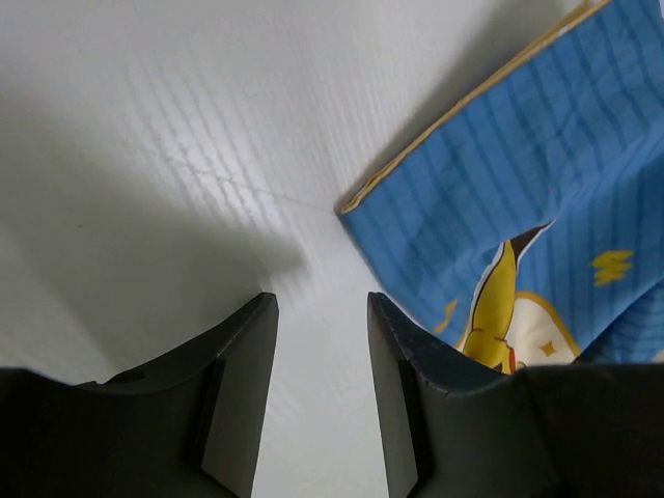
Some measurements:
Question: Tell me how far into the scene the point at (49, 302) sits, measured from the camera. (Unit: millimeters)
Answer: 104

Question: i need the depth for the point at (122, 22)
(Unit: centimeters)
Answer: 9.5

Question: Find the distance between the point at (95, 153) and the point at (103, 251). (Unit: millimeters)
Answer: 26

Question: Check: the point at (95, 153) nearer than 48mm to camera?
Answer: No.

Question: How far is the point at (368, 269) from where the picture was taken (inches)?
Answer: 7.1

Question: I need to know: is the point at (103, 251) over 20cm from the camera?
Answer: No.

